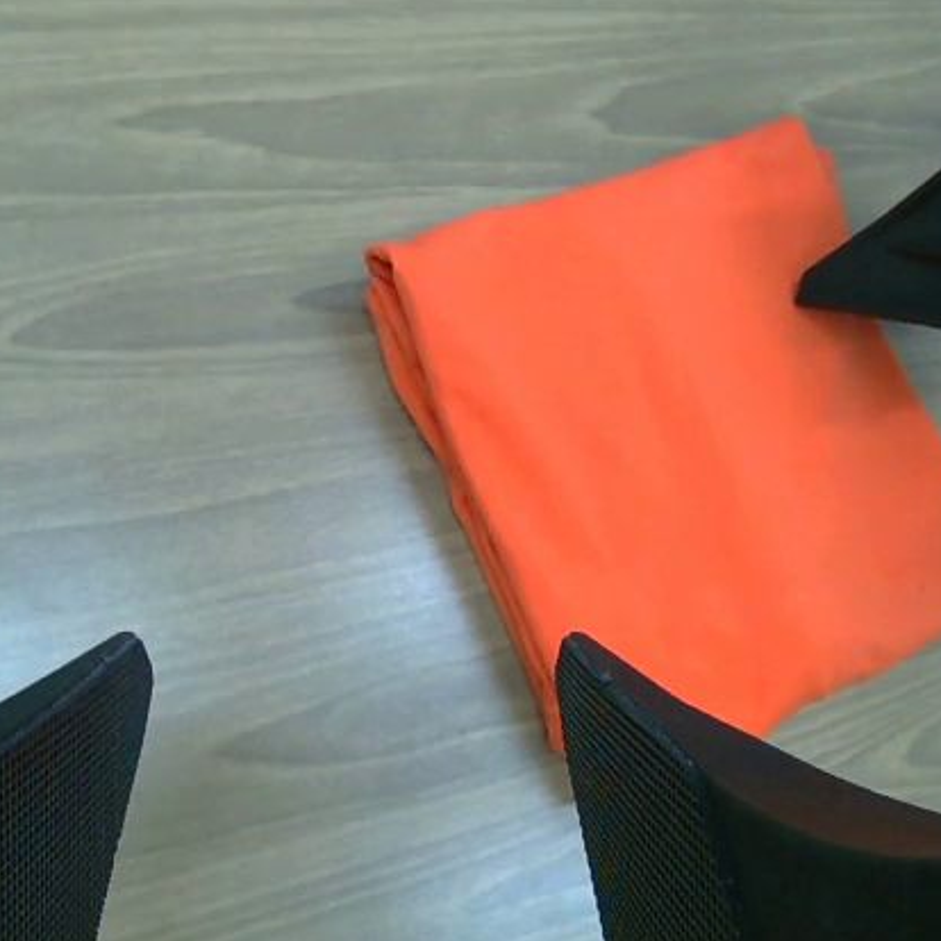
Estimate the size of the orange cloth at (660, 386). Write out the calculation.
Physical size ≈ 20.2 cm
Edges: (577, 192), (797, 708)
Size in the image = √((797 - 577)² + (708 - 192)²) = 561 px
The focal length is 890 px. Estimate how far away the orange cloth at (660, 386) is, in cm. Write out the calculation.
Distance from the camera = focal length × physical size / size in the image = 890 × 20.2 / 561 = 32.0 cm
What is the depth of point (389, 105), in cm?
34.0
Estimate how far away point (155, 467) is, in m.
0.292
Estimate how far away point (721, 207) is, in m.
0.338
